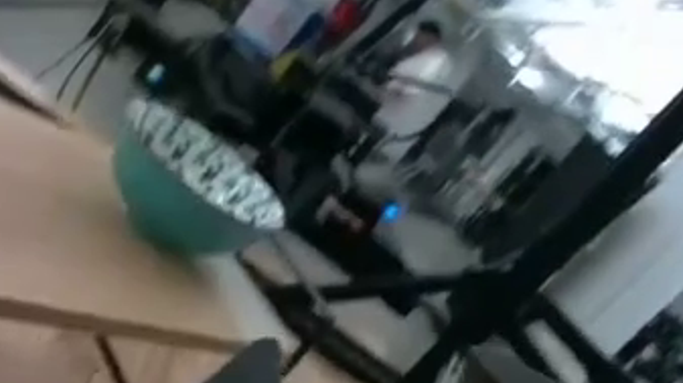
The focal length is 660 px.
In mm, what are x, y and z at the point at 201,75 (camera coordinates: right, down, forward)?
(-168, -137, 798)

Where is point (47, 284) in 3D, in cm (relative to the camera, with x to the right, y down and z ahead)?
(-12.8, 4.1, 27.9)

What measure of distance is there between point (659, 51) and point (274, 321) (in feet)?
13.273

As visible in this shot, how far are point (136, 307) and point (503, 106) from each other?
12.141 ft

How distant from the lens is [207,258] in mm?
418

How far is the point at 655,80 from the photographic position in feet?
12.743

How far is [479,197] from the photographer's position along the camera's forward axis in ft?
11.857

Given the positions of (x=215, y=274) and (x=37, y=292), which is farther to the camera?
(x=215, y=274)

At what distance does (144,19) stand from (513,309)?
643mm

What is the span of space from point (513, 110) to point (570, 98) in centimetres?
44.1

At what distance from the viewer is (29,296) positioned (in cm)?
26.3

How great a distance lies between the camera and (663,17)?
12.620ft

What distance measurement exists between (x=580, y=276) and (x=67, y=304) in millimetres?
3382

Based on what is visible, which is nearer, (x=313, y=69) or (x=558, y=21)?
(x=313, y=69)

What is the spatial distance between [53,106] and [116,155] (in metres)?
0.312

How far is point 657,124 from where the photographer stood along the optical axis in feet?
2.290

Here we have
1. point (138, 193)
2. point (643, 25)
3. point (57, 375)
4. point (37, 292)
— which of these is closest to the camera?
point (37, 292)

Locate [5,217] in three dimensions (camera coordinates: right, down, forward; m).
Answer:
(-0.155, 0.012, 0.298)

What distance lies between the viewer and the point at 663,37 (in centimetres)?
388.7

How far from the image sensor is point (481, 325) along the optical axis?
2.539 feet

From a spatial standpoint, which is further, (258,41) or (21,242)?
(258,41)

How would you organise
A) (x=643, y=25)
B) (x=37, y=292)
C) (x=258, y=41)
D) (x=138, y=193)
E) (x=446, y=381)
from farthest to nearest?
(x=643, y=25) > (x=258, y=41) > (x=446, y=381) > (x=138, y=193) > (x=37, y=292)

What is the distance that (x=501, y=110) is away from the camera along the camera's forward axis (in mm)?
3839
